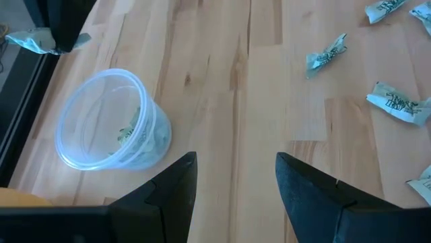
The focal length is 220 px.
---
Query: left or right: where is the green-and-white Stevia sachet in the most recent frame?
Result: Right
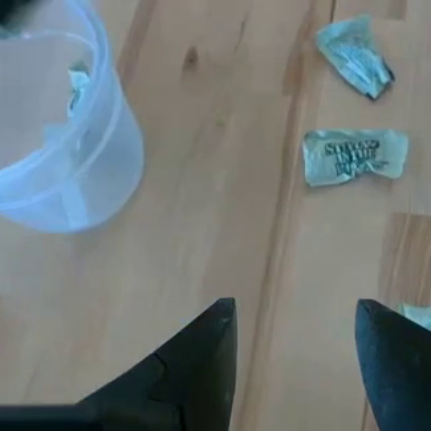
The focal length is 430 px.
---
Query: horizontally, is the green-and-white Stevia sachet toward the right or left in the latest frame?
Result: Right
